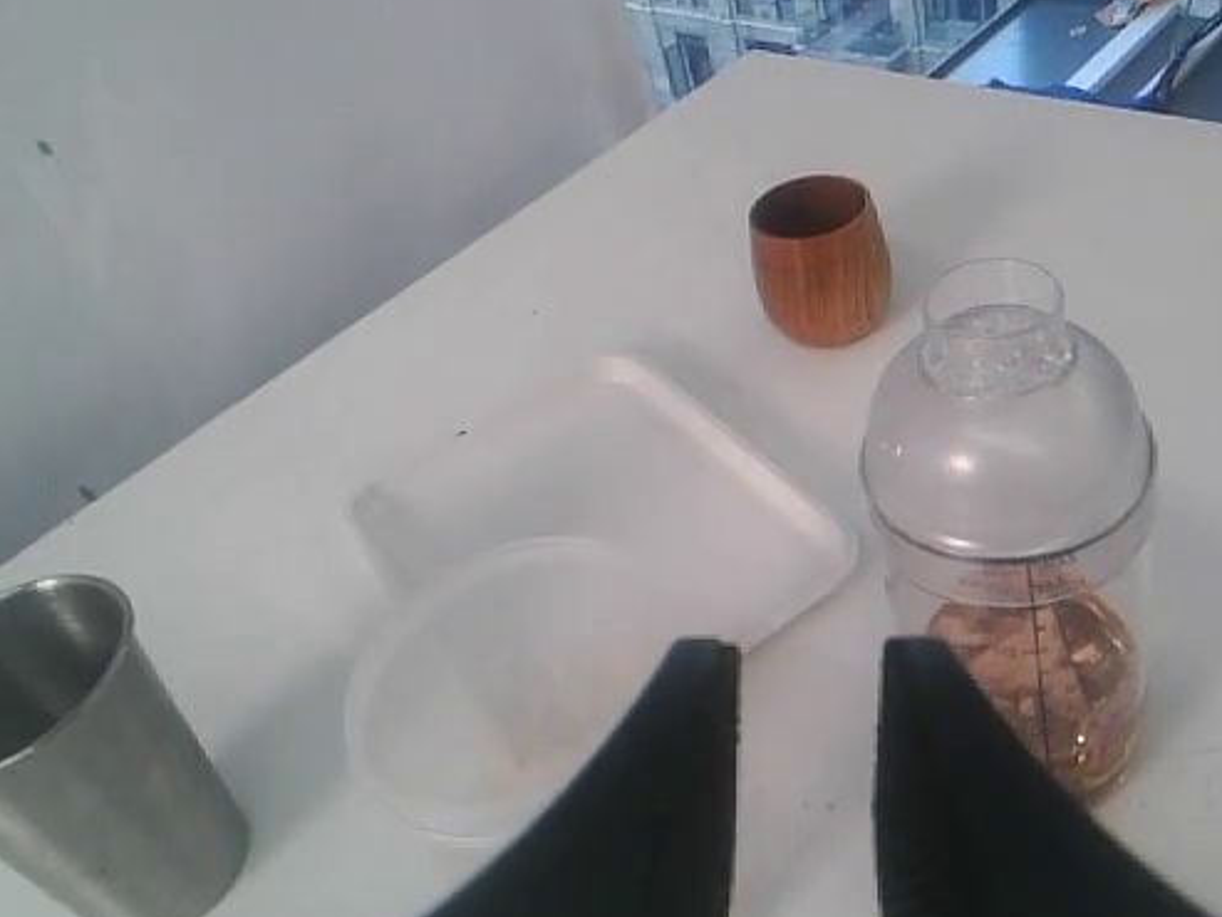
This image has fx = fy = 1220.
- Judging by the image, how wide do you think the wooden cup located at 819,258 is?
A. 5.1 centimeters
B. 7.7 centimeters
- B
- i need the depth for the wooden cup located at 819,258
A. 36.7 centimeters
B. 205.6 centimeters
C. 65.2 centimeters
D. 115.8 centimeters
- C
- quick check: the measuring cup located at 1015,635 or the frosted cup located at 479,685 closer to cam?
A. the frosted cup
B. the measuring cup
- B
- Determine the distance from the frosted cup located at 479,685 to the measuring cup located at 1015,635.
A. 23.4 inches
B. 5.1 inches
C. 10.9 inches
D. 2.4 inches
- C
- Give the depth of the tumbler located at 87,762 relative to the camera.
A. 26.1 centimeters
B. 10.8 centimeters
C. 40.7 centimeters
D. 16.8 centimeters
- C
